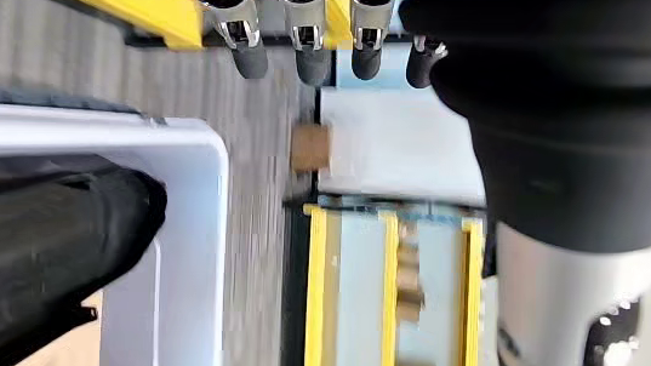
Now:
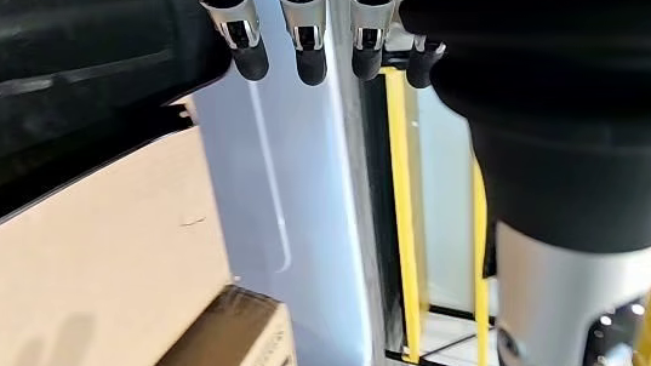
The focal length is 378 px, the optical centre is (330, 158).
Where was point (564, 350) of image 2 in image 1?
on the gripper
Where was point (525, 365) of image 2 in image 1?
on the gripper
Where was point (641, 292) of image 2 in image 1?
on the gripper
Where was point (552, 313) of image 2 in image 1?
on the gripper
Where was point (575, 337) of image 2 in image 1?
on the gripper
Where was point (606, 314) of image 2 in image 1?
on the gripper
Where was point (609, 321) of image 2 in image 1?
on the gripper
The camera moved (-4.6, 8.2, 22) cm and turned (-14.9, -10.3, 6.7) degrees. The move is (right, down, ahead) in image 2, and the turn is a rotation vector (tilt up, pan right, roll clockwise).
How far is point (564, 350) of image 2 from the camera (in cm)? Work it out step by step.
Same point in image 1: it moves with the camera, so can't triangulate
Depth ~ 6.7 cm
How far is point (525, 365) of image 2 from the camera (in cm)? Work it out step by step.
Same point in image 1: it moves with the camera, so can't triangulate
Depth ~ 7.1 cm
